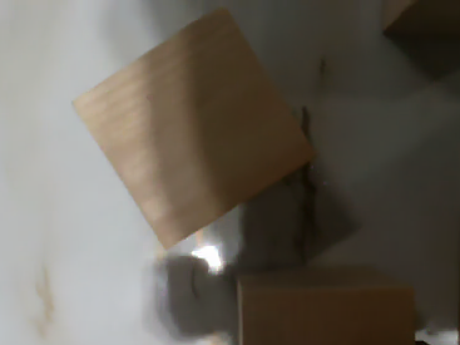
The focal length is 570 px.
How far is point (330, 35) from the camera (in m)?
0.242
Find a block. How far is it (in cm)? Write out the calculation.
Location: (191, 123)
Endpoints: (119, 175), (268, 80)
Size in pixels = √((268 - 119)² + (175 - 80)²) = 177 px
True size ≈ 5.8 cm
Depth = focal length × true size / size in pixels = 570 × 5.8 / 177 = 18.7 cm
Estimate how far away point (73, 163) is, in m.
0.246
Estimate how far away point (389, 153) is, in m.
0.246
